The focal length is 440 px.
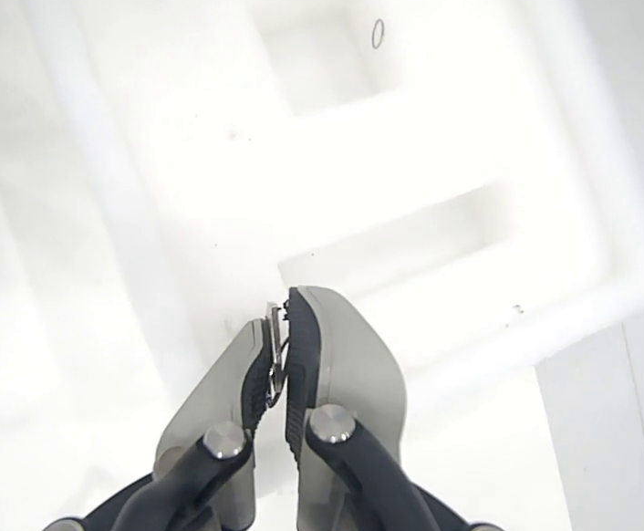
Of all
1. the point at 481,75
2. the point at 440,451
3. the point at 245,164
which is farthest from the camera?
the point at 440,451

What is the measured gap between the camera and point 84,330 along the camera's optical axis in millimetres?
197

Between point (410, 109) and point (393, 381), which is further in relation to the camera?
point (410, 109)

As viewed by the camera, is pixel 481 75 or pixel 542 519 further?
pixel 542 519

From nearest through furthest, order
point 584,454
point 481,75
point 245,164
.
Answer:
point 245,164 < point 481,75 < point 584,454

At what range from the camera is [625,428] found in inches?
40.03

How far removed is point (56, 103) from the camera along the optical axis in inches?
7.81

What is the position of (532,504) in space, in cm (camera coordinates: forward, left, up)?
(25.3, -13.0, -14.6)

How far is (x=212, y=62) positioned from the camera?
184 mm

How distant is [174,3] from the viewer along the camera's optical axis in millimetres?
183

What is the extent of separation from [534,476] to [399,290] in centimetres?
15.8

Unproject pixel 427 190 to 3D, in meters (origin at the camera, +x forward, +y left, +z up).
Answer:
(0.203, -0.046, 0.033)

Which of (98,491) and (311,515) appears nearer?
(311,515)

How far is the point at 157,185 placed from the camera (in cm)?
17.6

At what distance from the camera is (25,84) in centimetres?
19.4

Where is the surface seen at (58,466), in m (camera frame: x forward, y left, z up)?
(0.192, 0.131, -0.099)

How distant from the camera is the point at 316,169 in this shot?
19.2cm

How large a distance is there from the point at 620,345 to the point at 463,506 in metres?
1.004

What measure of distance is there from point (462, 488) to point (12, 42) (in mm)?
327

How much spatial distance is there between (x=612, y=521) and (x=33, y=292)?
4.334ft

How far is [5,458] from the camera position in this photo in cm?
18.6

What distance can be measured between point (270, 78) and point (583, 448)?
113.9 cm

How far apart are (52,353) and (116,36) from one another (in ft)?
0.467
